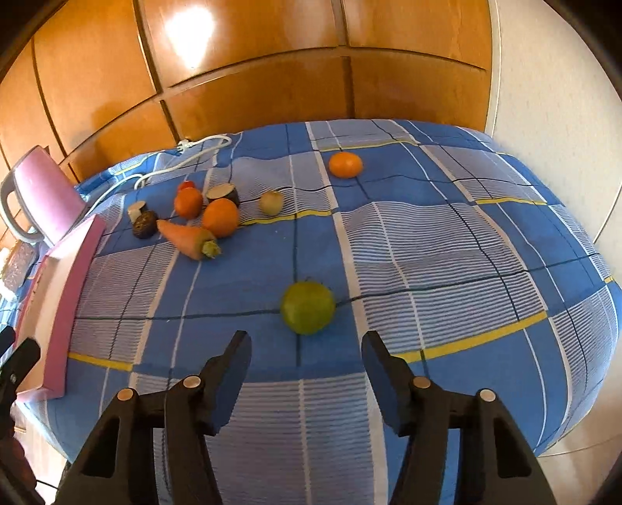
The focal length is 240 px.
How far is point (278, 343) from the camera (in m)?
0.15
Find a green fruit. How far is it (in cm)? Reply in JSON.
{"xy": [307, 304], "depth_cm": 13.8}
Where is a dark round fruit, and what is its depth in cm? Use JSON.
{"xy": [143, 228], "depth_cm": 24.4}
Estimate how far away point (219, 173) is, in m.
0.32
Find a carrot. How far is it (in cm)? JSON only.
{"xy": [195, 242], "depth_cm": 19.6}
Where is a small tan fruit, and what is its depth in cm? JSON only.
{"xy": [271, 202], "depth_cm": 23.0}
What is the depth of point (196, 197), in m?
0.25
